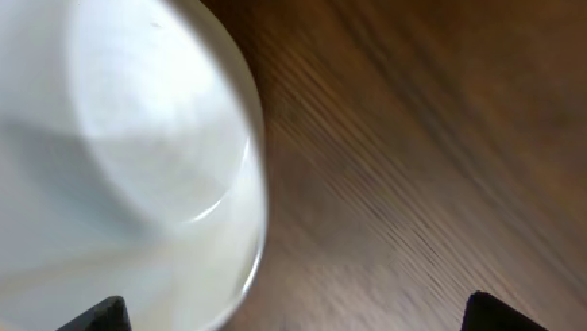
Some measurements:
Input: For this image, determine the depth of the spot at pixel (62, 30). Measure in centimetres. Answer in JSON.
Output: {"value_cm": 12.7}
Input: is the spot at pixel (570, 312) closer than 27 cm to the camera
Answer in JSON.
Output: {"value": true}
Input: camera to the spot at pixel (350, 238) distance pls
Measure in centimetres. Answer in JSON.
Output: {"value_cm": 14.9}
Input: does the spot at pixel (320, 288) sit further than 8 cm away from the lens
Answer in JSON.
Output: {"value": true}
Input: If you stretched a string from the spot at pixel (350, 238) straight to the spot at pixel (570, 312), how long would it be? Measure in centimetres. Answer in JSON.
Output: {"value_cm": 7.9}
Input: Range to the spot at pixel (373, 314)? Measure in centimetres. Answer in JSON.
Output: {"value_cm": 16.2}
